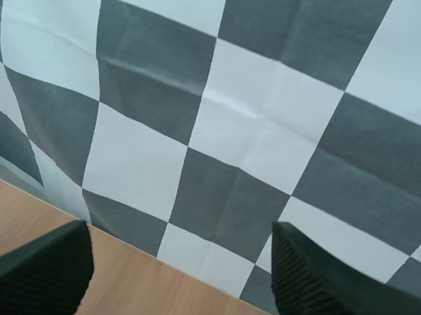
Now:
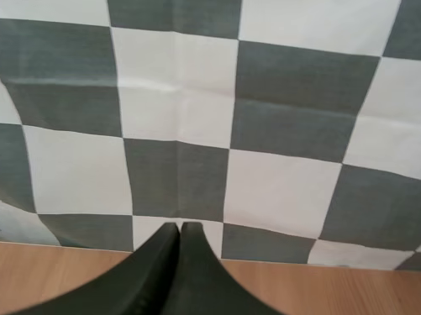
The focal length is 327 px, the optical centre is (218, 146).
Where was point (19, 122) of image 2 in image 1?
[98, 98]
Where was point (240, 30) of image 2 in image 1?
[350, 82]
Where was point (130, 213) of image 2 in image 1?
[166, 220]
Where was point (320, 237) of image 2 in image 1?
out of view
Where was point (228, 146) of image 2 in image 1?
[290, 192]
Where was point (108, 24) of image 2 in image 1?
[216, 35]
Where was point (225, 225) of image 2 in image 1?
[256, 268]
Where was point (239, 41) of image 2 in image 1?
[345, 93]
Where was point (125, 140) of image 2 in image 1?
[189, 150]
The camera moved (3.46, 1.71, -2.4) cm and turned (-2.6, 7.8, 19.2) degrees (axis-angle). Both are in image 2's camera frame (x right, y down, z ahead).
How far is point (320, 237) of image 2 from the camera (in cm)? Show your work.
In image 1: out of view, so can't triangulate
Estimated depth: about 53.3 cm
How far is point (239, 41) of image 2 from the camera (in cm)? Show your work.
In image 1: (345, 93)
Lens distortion: small
Corrected for the turn = (345, 93) rotated by (2.6, -7.8, -19.2) degrees = (272, 50)
Parallax in x = 272 - 239 = 33 px
Pixels from centre = 272 - 218 = 54 px
Depth = (focal length * move right - pixels from centre * move ahead) / parallax = (327 * 3.46 - 54 * (-2.4)) / 33 = (1131.42 - (-129.6)) / 33 = 1261.02 / 33 = 38.2 cm
